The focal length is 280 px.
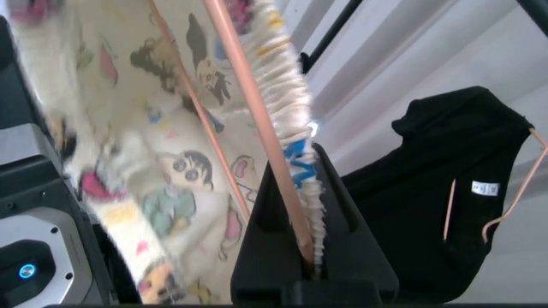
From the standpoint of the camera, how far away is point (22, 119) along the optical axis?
37.4 centimetres

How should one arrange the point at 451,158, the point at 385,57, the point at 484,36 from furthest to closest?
the point at 385,57, the point at 484,36, the point at 451,158

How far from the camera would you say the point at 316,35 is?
1.234m

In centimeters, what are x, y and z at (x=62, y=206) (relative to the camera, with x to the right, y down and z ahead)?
(-28.2, 7.3, 36.9)

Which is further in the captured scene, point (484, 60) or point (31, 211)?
point (484, 60)

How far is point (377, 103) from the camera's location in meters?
1.060

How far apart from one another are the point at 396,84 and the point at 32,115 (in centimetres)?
99.7

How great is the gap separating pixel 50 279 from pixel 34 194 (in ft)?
0.373

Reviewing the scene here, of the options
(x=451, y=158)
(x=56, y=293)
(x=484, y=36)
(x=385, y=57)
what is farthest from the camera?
(x=385, y=57)

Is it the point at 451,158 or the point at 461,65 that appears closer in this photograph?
the point at 451,158

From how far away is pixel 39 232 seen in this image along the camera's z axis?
13.34 inches

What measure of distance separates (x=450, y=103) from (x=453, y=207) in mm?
240

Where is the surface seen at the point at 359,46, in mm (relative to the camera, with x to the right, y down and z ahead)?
(346, -415, 1066)

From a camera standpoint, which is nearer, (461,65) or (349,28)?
(461,65)

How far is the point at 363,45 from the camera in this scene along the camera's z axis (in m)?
1.054

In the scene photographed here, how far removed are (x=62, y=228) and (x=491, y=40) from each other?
987 mm

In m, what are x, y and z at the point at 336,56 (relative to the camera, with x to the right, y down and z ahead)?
(0.279, -0.408, 1.163)

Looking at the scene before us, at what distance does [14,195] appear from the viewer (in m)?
0.356

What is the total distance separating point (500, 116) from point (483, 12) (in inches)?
17.25

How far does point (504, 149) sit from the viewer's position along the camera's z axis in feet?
1.369

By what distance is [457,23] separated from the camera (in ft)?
2.492

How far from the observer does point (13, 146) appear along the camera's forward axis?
1.157ft

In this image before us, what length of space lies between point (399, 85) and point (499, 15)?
330mm
